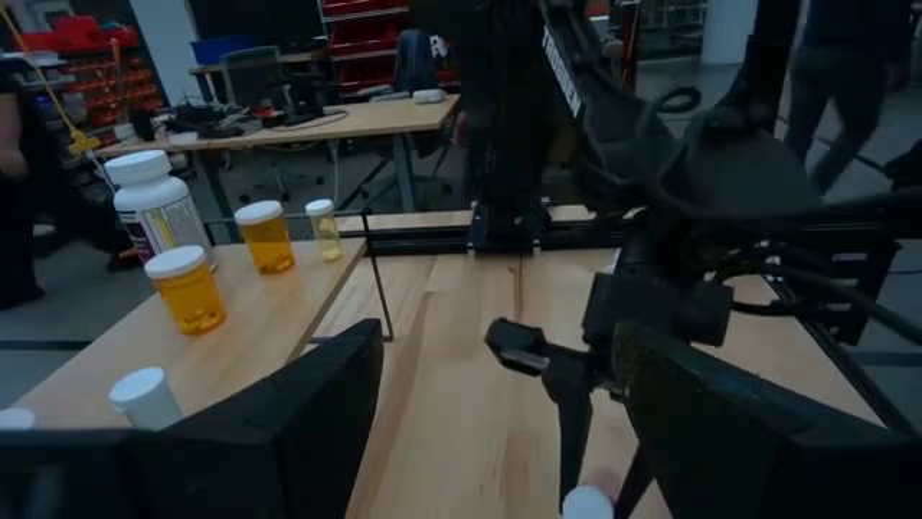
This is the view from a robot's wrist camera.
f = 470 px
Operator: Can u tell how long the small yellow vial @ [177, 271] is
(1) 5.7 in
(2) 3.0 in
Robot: 2
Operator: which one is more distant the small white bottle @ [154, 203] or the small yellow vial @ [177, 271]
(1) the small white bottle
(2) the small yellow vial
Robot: 1
